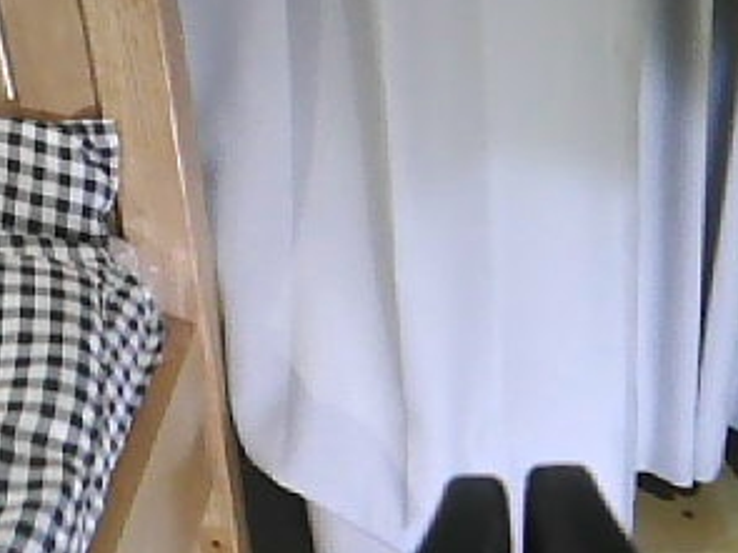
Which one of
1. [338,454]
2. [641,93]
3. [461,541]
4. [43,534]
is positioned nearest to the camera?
[461,541]

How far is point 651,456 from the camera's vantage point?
1454 mm

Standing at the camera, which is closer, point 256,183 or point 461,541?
point 461,541

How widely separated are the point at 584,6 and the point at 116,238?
45.3cm

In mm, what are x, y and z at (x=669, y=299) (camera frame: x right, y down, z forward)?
(330, 26, 1332)

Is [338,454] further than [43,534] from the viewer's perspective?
Yes

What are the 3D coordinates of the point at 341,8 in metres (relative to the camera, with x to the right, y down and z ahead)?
(-0.023, -0.235, 1.092)

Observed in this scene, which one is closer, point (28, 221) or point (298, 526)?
point (28, 221)

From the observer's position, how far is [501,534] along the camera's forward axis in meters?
0.102

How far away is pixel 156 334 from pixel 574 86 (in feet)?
1.393

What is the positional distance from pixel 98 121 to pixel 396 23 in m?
0.259

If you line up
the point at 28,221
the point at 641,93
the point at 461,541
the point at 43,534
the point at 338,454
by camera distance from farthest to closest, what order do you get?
the point at 338,454
the point at 641,93
the point at 28,221
the point at 43,534
the point at 461,541

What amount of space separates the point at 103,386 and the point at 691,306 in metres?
0.683

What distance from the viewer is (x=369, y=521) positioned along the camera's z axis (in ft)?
4.048

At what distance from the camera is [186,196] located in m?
1.090

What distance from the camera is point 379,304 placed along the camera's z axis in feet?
3.862

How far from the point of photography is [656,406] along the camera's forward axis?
1.411 m

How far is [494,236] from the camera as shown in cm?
117.1

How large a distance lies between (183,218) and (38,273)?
0.178 metres

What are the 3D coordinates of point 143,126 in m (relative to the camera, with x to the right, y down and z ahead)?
(-0.184, -0.124, 1.051)

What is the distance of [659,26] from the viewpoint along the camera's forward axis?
3.827ft

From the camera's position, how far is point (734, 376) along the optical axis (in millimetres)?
1412

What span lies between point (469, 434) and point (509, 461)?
5.8cm
